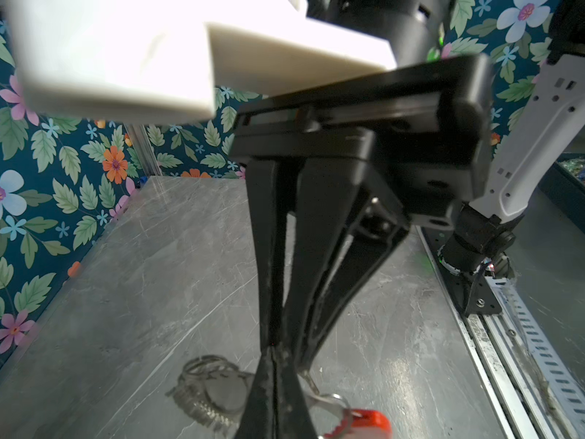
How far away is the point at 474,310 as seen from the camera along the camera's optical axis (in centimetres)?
44.2

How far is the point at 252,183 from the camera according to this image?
11.6cm

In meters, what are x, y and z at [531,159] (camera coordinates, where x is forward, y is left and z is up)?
(0.331, -0.301, 0.071)

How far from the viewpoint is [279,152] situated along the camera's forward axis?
0.341ft

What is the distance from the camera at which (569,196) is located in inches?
24.40

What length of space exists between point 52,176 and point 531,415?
856mm

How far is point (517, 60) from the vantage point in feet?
1.854

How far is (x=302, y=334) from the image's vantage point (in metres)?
0.102

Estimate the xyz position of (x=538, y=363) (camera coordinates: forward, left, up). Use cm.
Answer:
(39.7, -37.4, -20.5)

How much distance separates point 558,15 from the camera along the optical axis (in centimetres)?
29.5

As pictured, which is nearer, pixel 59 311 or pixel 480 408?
pixel 480 408

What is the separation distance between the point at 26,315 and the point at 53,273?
0.076m

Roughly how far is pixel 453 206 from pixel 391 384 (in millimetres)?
355

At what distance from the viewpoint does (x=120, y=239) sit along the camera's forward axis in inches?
20.75

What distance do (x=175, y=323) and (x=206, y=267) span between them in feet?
0.363

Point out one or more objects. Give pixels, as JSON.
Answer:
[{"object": "bright red segment", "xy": [370, 420]}]

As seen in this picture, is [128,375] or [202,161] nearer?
[128,375]

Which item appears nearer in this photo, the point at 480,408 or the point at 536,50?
the point at 480,408
